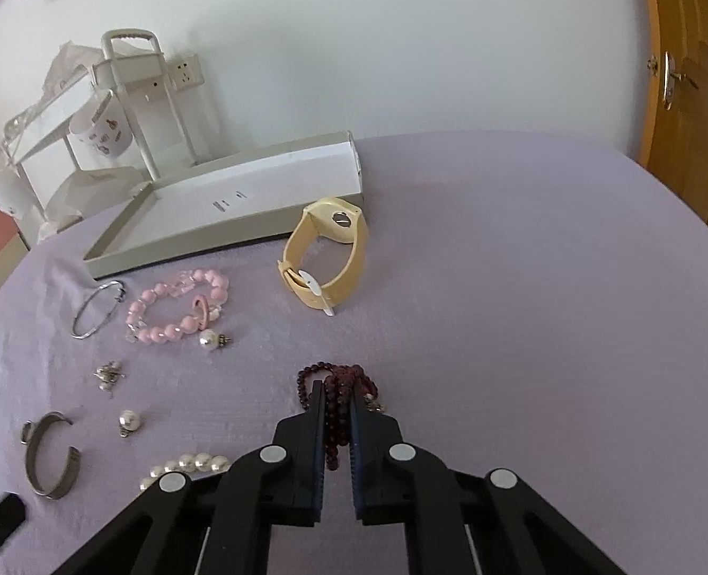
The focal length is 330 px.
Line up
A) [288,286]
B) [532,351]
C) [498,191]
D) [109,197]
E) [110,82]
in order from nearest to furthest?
[532,351] → [288,286] → [498,191] → [110,82] → [109,197]

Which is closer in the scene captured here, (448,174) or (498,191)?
(498,191)

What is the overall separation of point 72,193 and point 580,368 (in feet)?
2.65

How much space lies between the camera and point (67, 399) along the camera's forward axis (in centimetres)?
16.3

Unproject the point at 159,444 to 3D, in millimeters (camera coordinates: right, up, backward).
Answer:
(-105, -84, -138)

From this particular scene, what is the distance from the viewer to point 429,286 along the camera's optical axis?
20.0 cm

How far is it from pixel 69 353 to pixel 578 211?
47.8cm

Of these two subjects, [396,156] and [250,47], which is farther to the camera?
[250,47]

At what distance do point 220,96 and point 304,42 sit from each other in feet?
0.79

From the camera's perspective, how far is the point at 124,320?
8.56 inches

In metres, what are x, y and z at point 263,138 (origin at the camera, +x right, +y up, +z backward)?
(-0.221, 0.379, -0.738)

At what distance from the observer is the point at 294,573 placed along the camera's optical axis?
92 millimetres

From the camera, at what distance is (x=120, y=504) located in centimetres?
11.0

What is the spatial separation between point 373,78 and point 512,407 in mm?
752

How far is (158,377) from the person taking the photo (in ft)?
0.56

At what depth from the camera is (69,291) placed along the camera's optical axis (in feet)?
0.89

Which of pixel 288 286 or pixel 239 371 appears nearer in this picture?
pixel 239 371

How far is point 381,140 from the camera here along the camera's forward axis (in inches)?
16.20

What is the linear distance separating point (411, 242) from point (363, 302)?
67 mm

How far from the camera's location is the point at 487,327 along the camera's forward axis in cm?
17.2

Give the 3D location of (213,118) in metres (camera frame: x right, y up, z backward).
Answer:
(-0.345, 0.432, -0.686)

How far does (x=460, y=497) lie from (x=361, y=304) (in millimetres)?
142

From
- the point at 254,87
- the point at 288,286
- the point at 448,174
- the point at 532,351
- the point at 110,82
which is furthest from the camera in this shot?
the point at 254,87
